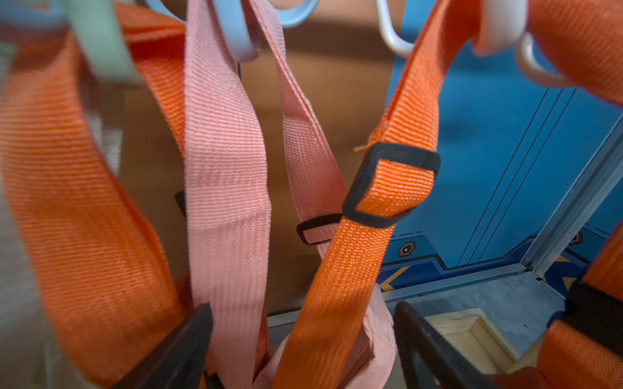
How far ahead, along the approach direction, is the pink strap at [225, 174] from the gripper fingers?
Estimated 0.8 in.
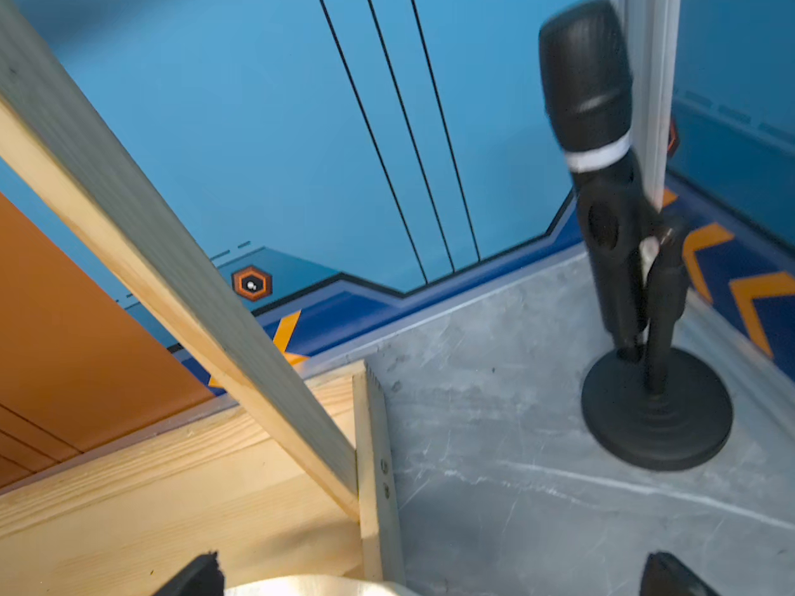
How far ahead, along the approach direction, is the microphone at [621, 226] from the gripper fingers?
Estimated 7.7 in.
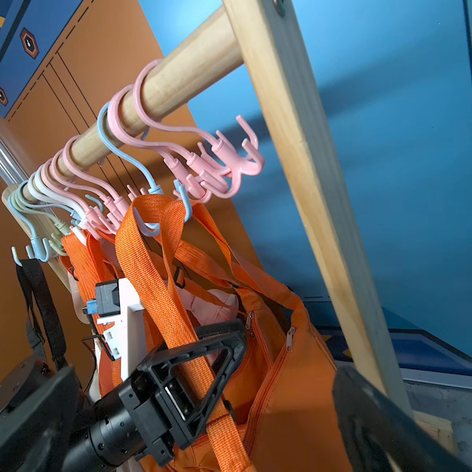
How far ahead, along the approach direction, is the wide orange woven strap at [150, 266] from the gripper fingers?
Estimated 5.5 in.
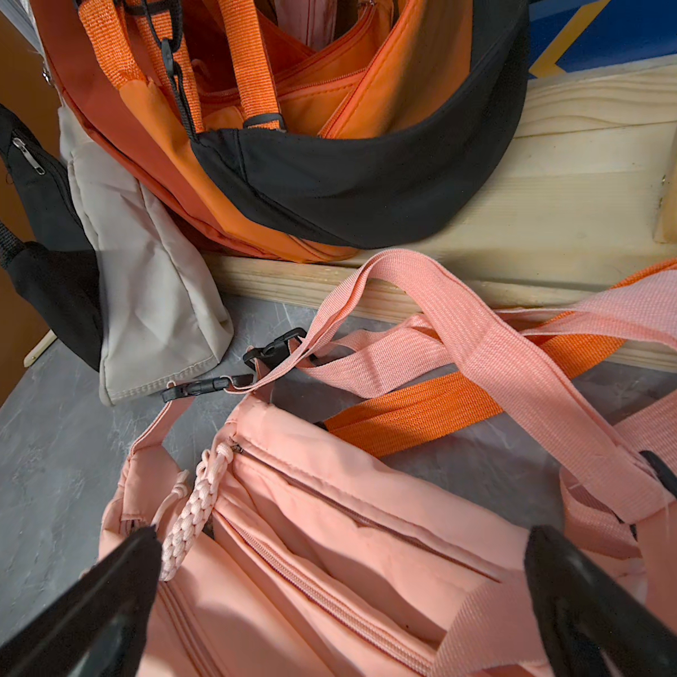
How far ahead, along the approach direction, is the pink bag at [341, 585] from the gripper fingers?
Estimated 2.2 in.
